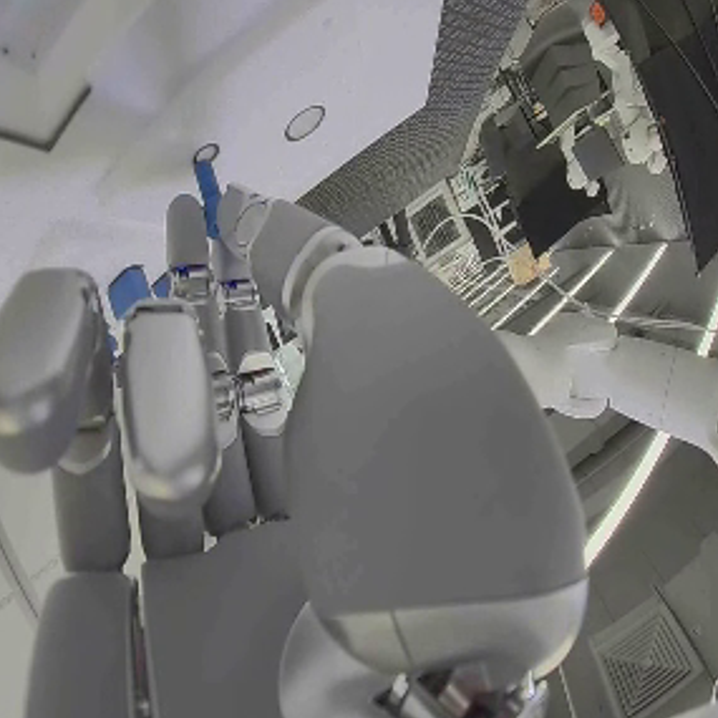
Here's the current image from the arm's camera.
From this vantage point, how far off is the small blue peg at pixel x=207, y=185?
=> about 12.0 cm
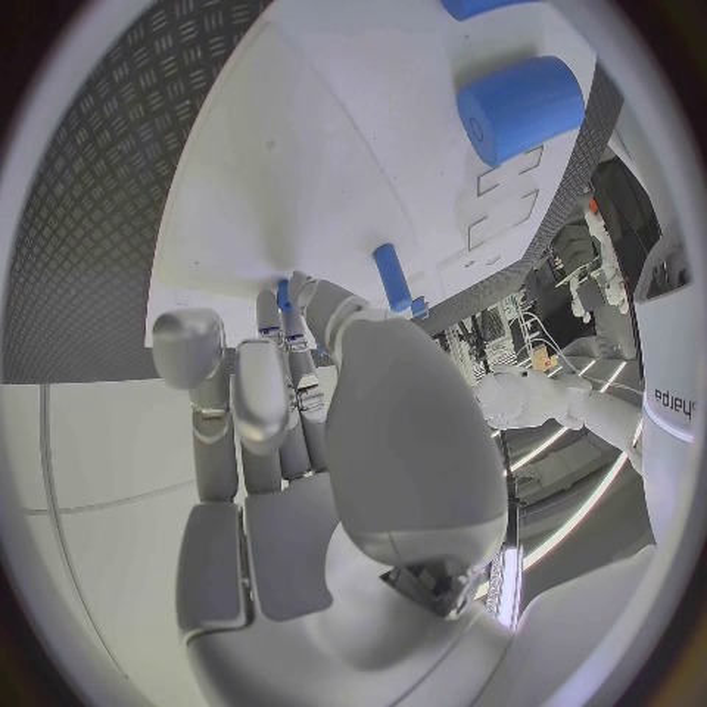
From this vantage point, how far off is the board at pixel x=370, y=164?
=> about 7.8 cm
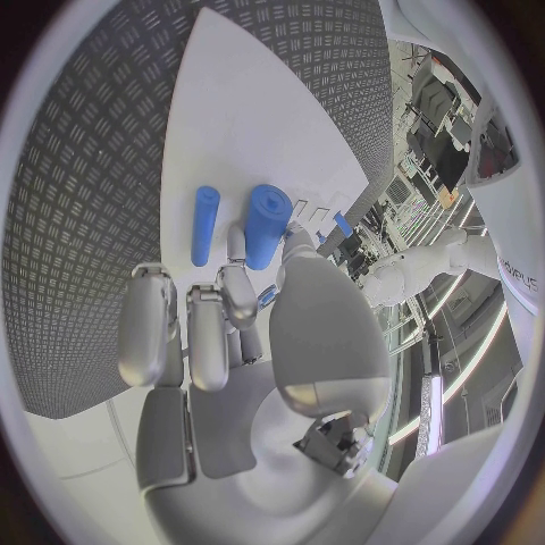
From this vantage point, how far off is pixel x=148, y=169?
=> about 5.6 cm
